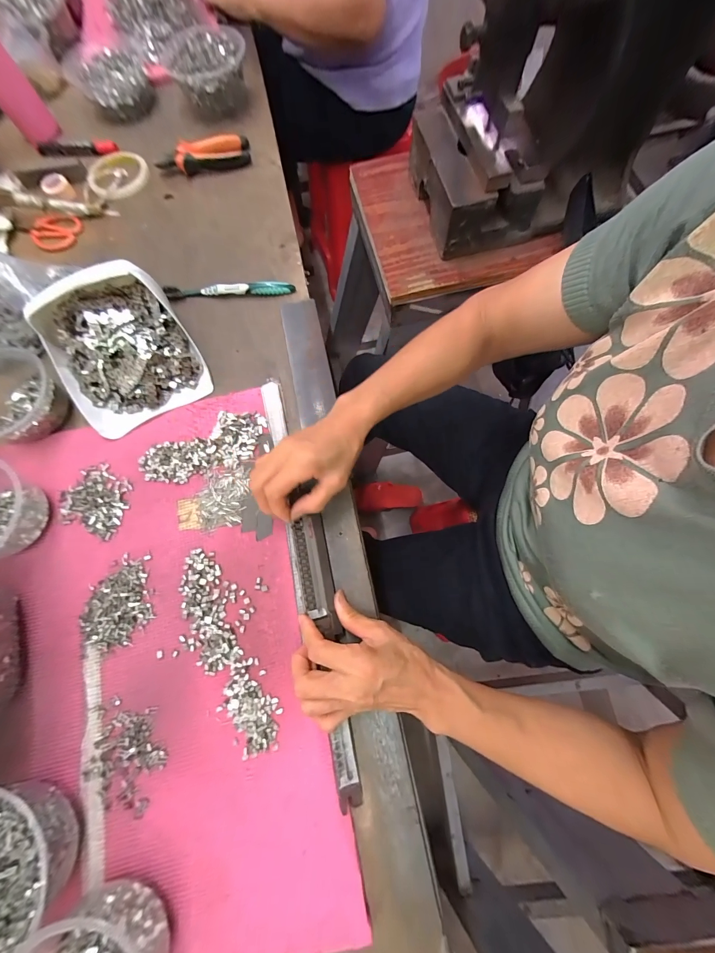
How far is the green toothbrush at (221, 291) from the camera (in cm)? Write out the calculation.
Edge pixels: (165, 295), (295, 287)
Actual size across the line of sight ≈ 18.3 cm
Size in the image = √((295 − 165)² + (295 − 287)²) = 130 px
Focal length ≈ 330 px
Distance from the camera = focal length × actual size ÷ size in the image = 330 × 18.3 ÷ 130 = 46.5 cm
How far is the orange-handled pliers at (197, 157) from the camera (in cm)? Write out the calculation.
Edge pixels: (155, 165), (250, 149)
Actual size across the line of sight ≈ 15.7 cm
Size in the image = √((250 − 155)² + (165 − 149)²) = 96 px
Distance from the camera = focal length × actual size ÷ size in the image = 330 × 15.7 ÷ 96 = 54.0 cm
